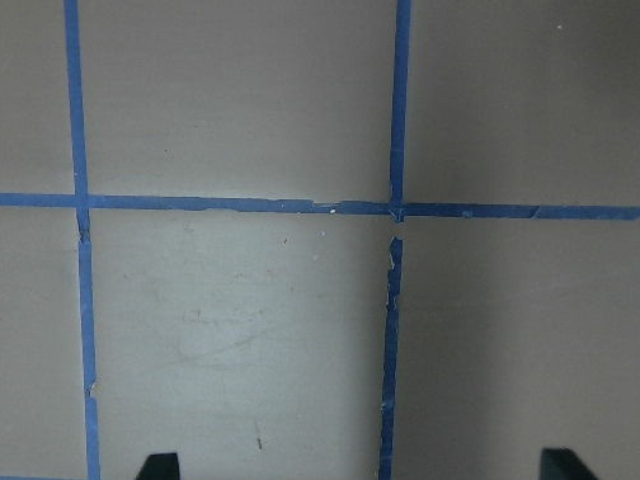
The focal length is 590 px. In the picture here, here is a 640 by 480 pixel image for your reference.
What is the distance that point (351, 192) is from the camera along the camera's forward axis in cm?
49.4

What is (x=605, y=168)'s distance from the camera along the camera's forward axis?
0.49m

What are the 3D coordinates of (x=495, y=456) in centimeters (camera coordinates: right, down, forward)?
(15.8, 19.5, 52.9)

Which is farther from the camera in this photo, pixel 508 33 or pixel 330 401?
pixel 330 401

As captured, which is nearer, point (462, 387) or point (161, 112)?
point (161, 112)

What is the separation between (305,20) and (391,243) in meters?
0.19

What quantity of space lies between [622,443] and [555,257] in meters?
0.18

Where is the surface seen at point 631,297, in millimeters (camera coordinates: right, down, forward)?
(264, 49, 503)

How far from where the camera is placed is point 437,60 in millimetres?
477

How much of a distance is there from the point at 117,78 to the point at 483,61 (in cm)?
29.7

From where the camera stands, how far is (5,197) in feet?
1.64

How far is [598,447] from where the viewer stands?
525mm

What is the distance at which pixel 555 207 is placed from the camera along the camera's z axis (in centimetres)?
49.3

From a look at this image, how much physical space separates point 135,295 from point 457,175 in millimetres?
294

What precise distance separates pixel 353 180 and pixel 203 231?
0.13 meters

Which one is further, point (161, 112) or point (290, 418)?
point (290, 418)

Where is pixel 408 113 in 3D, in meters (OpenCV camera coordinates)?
(0.072, -0.103, 0.484)

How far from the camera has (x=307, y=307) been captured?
1.674ft

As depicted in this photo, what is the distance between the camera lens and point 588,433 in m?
0.52

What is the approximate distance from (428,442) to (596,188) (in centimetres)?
26.2

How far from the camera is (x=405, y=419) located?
525 millimetres
